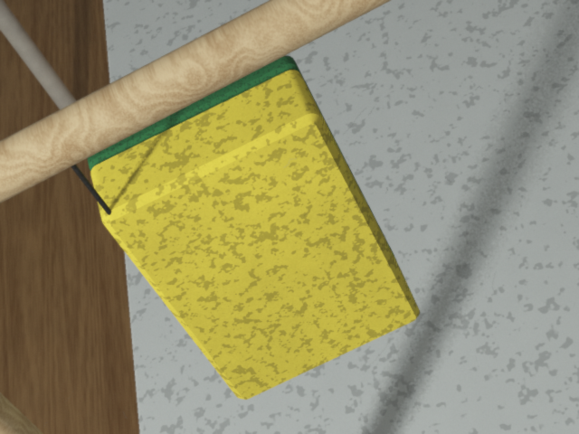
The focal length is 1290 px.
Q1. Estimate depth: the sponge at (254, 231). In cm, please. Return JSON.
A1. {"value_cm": 37.5}

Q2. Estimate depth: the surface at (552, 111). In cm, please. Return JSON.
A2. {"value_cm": 70.6}

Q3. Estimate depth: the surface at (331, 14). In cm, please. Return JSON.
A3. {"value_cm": 32.4}

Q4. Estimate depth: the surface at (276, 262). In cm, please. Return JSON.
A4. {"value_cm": 38.7}

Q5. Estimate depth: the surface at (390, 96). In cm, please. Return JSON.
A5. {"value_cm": 76.0}

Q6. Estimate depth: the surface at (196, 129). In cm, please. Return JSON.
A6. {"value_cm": 36.5}

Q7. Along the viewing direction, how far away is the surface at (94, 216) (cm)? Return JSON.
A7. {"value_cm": 182.8}

